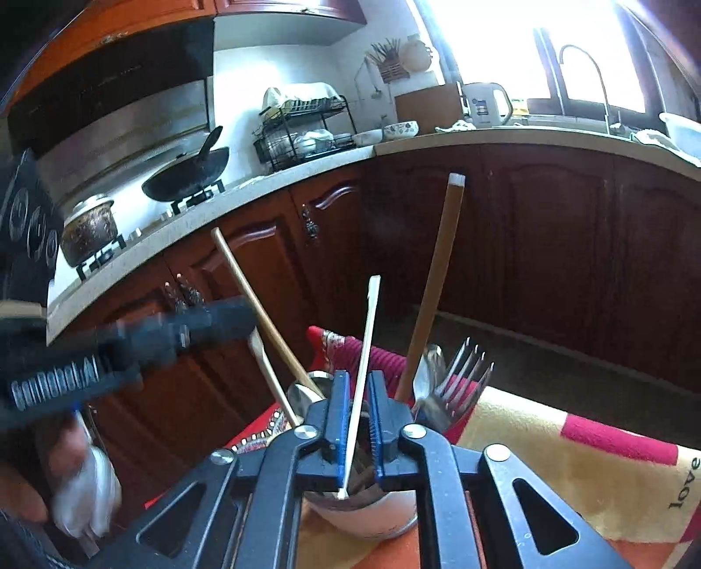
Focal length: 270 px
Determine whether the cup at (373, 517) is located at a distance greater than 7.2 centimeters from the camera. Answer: Yes.
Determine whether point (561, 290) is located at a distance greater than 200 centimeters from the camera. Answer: No.
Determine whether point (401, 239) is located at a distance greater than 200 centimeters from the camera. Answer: No.
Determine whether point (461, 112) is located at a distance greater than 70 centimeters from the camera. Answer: Yes.
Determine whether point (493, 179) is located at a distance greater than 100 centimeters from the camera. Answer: No.
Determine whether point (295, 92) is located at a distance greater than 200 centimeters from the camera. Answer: No.
